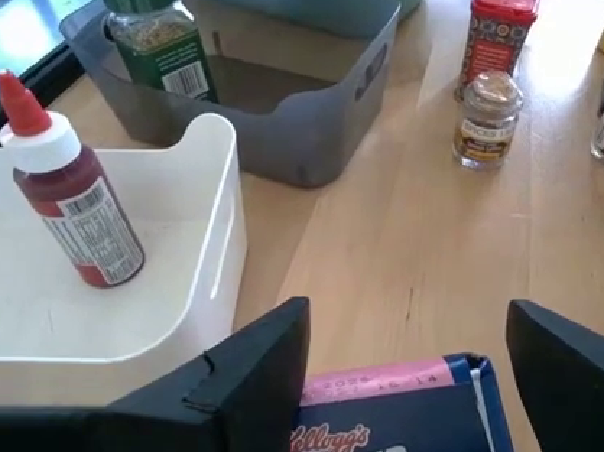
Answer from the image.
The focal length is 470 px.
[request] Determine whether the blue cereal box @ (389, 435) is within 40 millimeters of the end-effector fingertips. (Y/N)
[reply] Y.
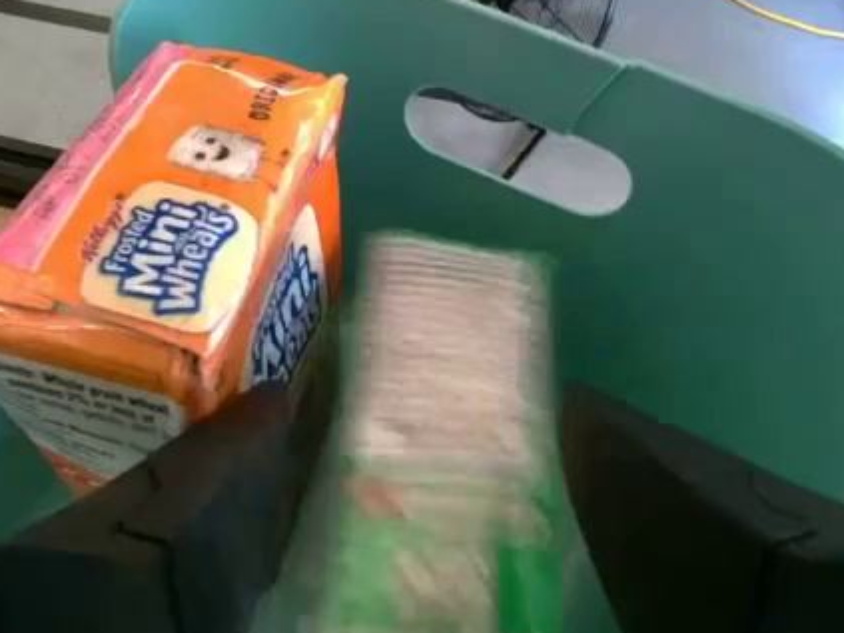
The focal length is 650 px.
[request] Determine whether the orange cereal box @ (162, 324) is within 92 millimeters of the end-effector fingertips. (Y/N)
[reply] Y.
